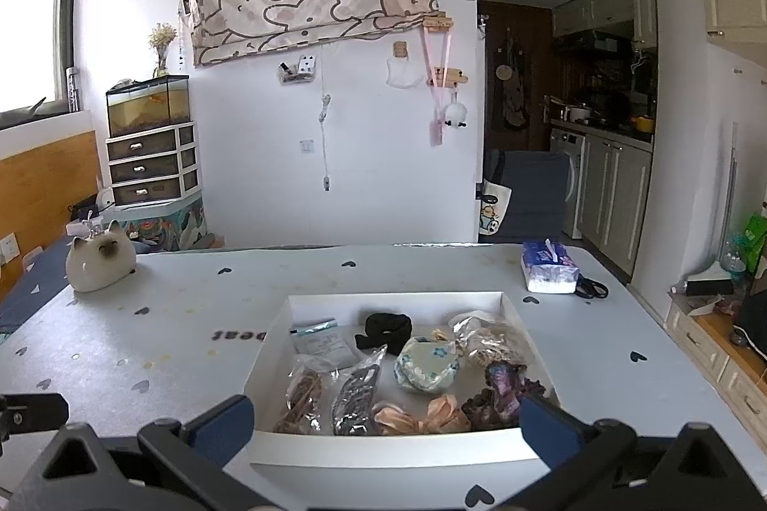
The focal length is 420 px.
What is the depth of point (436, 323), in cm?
60.5
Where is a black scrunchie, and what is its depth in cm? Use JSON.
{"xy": [389, 327], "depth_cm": 54.2}
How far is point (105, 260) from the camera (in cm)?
73.1
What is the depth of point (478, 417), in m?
0.405
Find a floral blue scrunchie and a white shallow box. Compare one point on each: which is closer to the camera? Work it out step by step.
Floral blue scrunchie: at (426, 366), depth ≈ 44.6 cm
White shallow box: at (393, 452), depth ≈ 36.0 cm
Comparison: 36.0 < 44.6
Closer: white shallow box
